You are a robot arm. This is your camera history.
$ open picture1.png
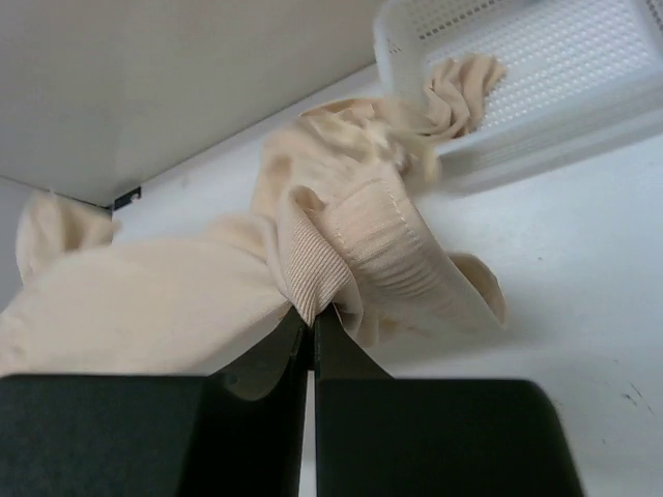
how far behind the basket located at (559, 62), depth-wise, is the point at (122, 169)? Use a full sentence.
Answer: The offset in depth of the point at (122, 169) relative to the basket located at (559, 62) is 0.371 m.
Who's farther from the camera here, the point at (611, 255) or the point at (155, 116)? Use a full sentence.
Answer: Measured from the camera, the farther of the point at (611, 255) and the point at (155, 116) is the point at (155, 116).
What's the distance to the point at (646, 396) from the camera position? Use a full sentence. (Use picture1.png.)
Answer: The point at (646, 396) lies at roughly 0.428 m from the camera.
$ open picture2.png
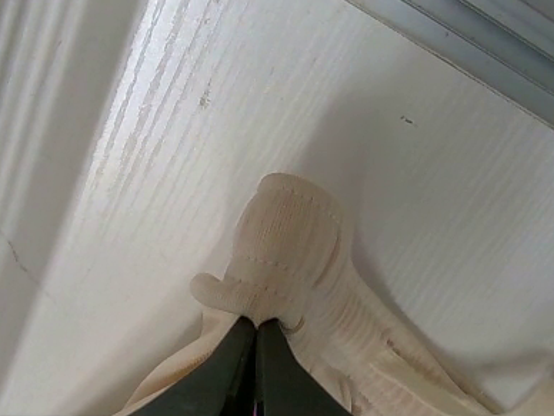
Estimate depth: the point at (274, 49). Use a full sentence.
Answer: Along the camera's viewing axis, the point at (274, 49) is 0.189 m out.
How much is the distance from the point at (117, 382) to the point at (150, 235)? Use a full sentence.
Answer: The vector from the point at (117, 382) to the point at (150, 235) has a length of 0.075 m.
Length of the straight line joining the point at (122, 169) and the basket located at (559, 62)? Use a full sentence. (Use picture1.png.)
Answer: The actual distance between the point at (122, 169) and the basket located at (559, 62) is close to 0.866 m.
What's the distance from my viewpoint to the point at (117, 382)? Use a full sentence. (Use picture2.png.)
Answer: The point at (117, 382) sits 0.241 m from the camera.
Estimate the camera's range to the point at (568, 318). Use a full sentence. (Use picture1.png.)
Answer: The distance between the lens and the point at (568, 318) is 0.479 m.
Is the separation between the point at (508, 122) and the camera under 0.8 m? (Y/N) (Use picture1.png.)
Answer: Y
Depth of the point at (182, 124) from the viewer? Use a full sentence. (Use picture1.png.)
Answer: The point at (182, 124) lies at roughly 0.784 m from the camera.
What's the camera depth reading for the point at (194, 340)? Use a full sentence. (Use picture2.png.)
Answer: The point at (194, 340) lies at roughly 0.232 m from the camera.
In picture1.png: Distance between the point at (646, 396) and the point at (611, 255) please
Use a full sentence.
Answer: The actual distance between the point at (646, 396) and the point at (611, 255) is close to 0.156 m.
